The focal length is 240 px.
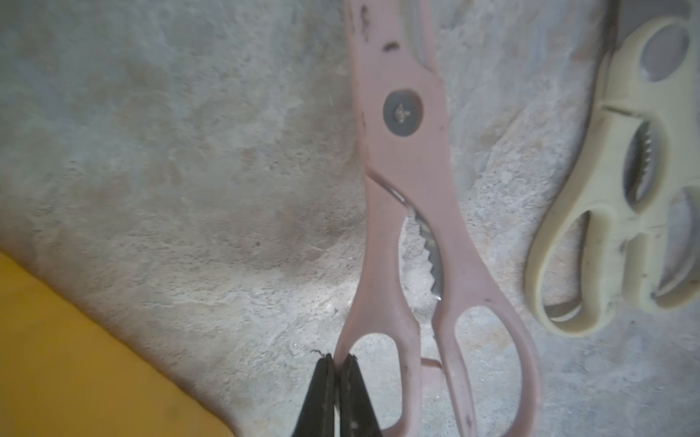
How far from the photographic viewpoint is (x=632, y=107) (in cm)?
9.5

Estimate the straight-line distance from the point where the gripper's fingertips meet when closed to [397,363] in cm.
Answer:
5.3

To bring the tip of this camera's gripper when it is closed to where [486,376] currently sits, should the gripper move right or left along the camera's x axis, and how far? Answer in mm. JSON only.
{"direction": "right", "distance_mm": 83}

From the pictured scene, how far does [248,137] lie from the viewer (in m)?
0.099

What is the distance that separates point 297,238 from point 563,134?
119 mm

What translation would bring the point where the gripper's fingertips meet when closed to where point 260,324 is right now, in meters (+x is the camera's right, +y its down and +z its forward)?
(-0.041, -0.005, 0.030)

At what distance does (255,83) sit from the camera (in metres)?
0.093

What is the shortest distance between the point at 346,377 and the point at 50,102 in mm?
146

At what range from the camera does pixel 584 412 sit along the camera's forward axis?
0.488 ft

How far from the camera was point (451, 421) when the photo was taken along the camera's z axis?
149 mm

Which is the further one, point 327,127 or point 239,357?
point 239,357

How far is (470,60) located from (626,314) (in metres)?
0.147

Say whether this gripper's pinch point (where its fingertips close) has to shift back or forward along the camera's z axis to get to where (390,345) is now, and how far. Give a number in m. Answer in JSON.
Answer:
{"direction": "forward", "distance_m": 0.035}

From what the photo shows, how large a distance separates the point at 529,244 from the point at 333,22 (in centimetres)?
12.2

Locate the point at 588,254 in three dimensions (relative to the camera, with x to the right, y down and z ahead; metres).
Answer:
(0.117, 0.011, 0.115)

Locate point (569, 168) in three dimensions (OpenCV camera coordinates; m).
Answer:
(0.098, -0.024, 0.104)

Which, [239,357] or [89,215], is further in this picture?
[239,357]

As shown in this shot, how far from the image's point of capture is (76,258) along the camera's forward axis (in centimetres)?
11.2

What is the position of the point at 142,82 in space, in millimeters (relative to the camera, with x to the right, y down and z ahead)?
(-75, -52, 92)

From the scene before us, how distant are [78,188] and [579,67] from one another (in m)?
0.206

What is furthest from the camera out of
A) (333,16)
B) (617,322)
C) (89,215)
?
(617,322)

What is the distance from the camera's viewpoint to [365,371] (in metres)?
0.135

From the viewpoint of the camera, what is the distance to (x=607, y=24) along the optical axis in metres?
0.089

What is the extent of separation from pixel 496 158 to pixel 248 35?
0.349 ft

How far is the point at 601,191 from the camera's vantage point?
0.105 metres

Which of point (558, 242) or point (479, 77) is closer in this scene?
point (479, 77)

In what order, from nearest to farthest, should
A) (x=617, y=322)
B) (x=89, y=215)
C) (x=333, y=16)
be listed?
(x=333, y=16) < (x=89, y=215) < (x=617, y=322)
